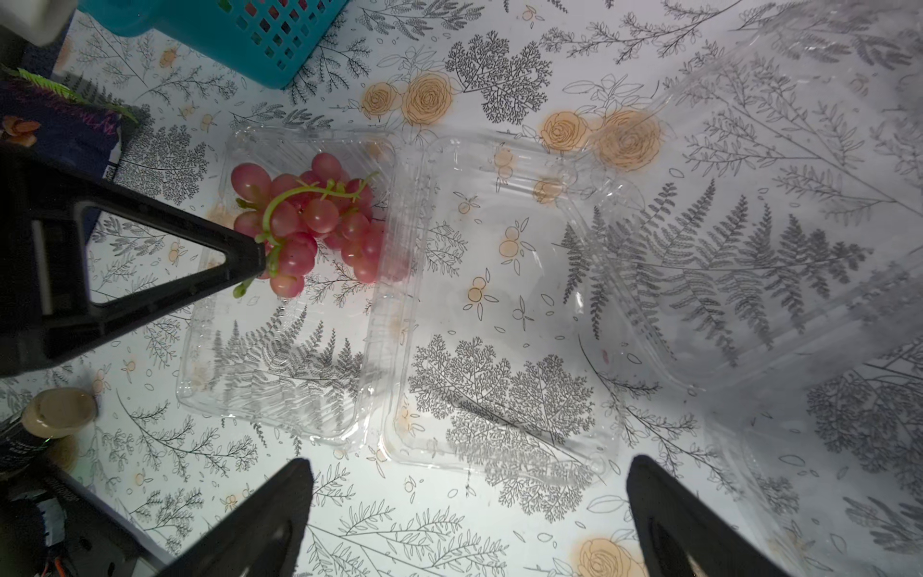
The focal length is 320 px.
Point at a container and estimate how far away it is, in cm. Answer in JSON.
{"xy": [757, 263], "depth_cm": 18.4}
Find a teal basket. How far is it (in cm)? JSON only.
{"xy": [261, 37], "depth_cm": 23.5}
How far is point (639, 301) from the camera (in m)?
0.20
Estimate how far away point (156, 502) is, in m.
0.26
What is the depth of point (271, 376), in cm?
25.0
